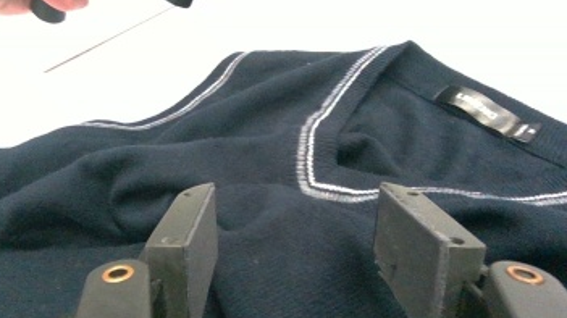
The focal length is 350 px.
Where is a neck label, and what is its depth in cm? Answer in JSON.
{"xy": [487, 113], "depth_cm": 23.2}
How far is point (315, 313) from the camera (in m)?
0.13
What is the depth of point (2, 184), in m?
0.23
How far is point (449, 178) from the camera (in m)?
0.20
